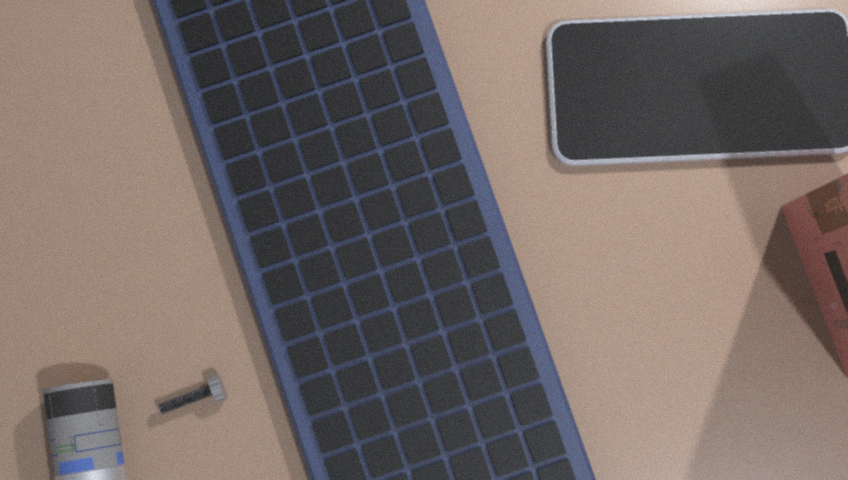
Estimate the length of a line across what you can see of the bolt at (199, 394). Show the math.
Real span ≈ 3.5 cm
Edges: (159, 410), (223, 385)
Apparent span = √((223 − 159)² + (410 − 385)²) = 69 px
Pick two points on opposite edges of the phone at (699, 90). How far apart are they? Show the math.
Real span ≈ 7.4 cm
Edges: (696, 15), (702, 160)
Apparent span = √((702 − 696)² + (160 − 15)²) = 145 px
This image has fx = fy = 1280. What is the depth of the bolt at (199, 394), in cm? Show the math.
Depth = focal length × real span / apparent span = 1280 × 3.5 / 69 = 64.9 cm
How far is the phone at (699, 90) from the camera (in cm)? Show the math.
Depth = focal length × real span / apparent span = 1280 × 7.4 / 145 = 65.3 cm
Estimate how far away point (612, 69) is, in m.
0.643
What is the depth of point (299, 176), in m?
0.631
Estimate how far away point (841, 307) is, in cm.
60.6
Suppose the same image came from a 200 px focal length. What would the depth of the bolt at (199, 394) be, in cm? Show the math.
Depth = focal length × real span / apparent span = 200 × 3.5 / 69 = 10.1 cm
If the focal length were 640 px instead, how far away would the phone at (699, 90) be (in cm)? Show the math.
Depth = focal length × real span / apparent span = 640 × 7.4 / 145 = 32.7 cm
